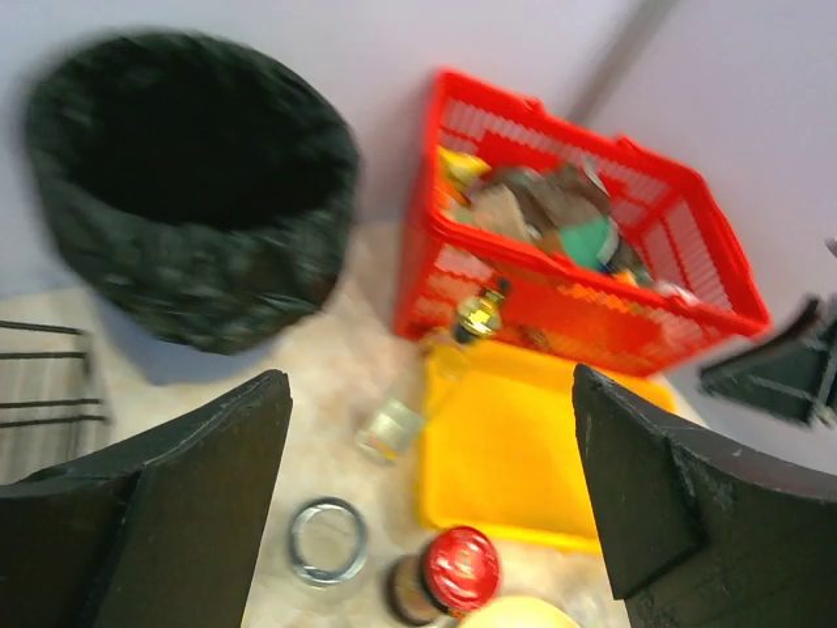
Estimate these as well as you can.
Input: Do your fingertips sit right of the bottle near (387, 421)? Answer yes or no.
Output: Yes
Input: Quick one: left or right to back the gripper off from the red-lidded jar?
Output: Left
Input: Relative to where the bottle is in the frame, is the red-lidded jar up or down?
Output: Down
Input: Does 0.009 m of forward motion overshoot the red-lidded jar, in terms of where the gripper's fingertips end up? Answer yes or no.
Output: No
